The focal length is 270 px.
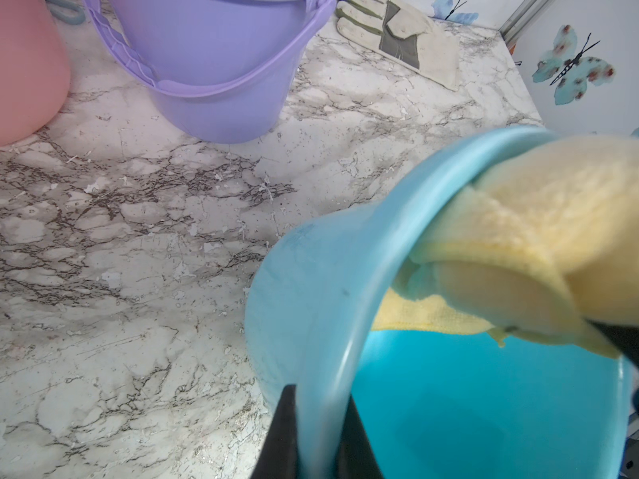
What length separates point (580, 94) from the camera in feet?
1.823

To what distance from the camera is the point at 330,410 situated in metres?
0.060

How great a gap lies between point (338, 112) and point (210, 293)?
0.286 metres

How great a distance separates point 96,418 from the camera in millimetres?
205

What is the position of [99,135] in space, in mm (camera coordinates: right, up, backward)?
(-226, 99, -268)

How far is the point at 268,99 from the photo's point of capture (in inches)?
10.25

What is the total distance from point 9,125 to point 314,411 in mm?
337

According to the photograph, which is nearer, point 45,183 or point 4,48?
point 4,48

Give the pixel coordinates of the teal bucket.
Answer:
[308, 290]

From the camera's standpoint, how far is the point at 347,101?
0.399 m

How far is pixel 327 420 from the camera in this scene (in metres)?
0.060

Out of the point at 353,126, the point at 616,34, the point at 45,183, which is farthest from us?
the point at 616,34

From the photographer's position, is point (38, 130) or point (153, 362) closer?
point (153, 362)

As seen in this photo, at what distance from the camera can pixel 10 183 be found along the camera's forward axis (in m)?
0.231

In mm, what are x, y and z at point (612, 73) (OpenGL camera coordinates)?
(532, 284, -515)

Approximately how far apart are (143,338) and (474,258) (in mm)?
265

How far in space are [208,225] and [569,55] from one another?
2.483ft

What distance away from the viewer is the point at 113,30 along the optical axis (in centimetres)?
20.7
